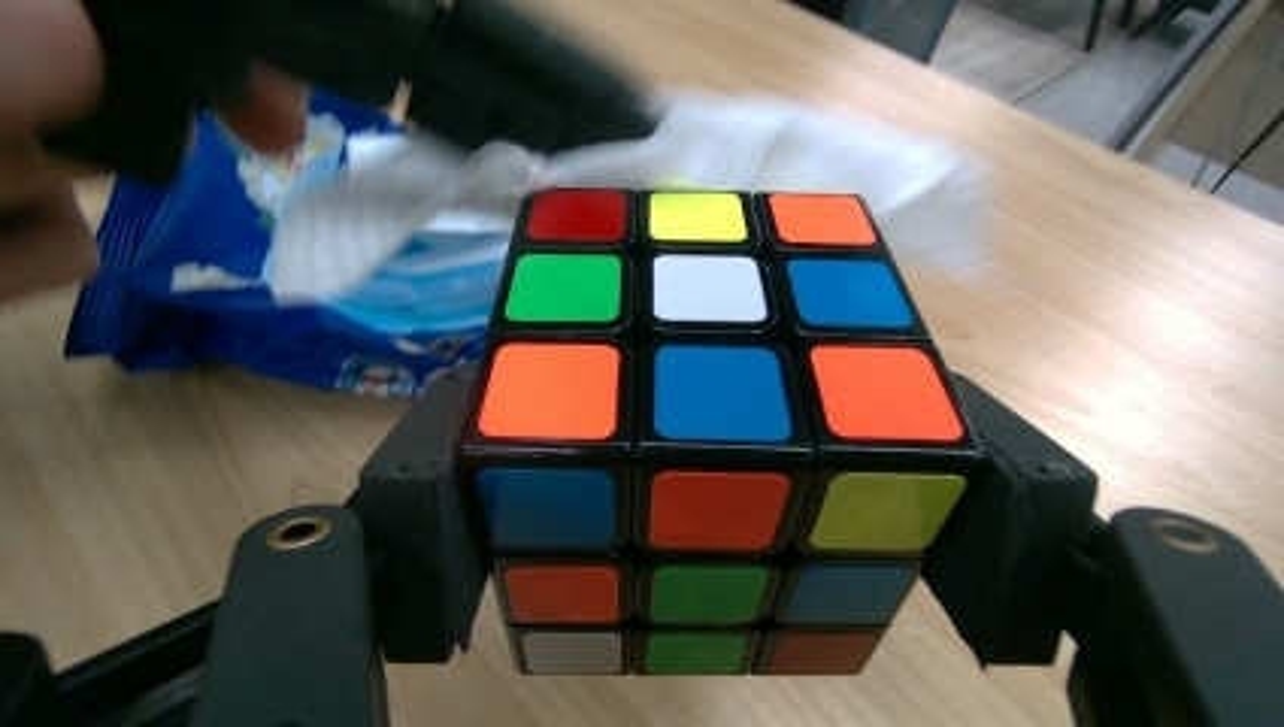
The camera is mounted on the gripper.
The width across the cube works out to 5 centimeters.
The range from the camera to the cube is 7 centimeters.
